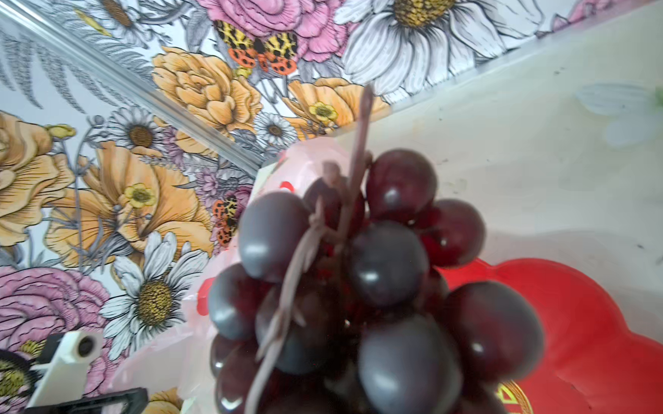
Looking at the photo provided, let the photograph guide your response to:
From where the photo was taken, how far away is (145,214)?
62.6 centimetres

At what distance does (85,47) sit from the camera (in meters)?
0.563

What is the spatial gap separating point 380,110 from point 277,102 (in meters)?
0.236

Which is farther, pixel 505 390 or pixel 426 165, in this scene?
pixel 505 390

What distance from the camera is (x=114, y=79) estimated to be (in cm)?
60.4

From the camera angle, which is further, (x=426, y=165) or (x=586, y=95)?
(x=586, y=95)

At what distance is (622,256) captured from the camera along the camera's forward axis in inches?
8.91

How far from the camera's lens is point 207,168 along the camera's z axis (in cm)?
75.3

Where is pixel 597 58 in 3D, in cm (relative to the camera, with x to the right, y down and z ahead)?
(29.5, -15.4, 30.8)

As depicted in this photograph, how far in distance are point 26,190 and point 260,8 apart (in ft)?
1.850

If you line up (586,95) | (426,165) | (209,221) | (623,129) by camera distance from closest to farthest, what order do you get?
(426,165), (623,129), (586,95), (209,221)

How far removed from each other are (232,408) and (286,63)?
54.0cm

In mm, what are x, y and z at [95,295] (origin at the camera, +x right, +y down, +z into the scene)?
(-529, 185, 536)

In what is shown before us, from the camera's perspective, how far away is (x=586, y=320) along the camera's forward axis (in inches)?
7.55

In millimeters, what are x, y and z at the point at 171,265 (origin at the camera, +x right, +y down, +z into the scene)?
(-427, 146, 652)

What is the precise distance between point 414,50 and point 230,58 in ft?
1.146

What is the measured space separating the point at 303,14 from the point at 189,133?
1.582 ft

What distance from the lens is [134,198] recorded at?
0.614m

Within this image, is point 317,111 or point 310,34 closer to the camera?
point 310,34

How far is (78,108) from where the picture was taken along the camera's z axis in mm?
559

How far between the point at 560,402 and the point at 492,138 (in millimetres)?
271

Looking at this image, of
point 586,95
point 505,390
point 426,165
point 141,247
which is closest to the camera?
point 426,165

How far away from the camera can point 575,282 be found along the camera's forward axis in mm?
199
